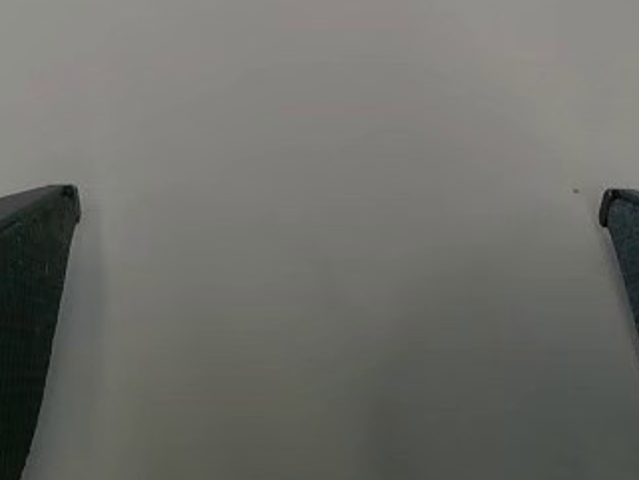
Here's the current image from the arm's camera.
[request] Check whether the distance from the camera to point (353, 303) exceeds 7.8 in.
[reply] no
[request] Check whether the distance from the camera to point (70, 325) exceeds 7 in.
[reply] no
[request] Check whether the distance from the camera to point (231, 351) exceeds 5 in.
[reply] no
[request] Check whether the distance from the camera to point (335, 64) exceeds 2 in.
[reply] yes
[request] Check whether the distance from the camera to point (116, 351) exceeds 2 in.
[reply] yes
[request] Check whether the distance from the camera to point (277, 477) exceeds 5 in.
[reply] no
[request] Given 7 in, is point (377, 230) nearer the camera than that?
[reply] yes
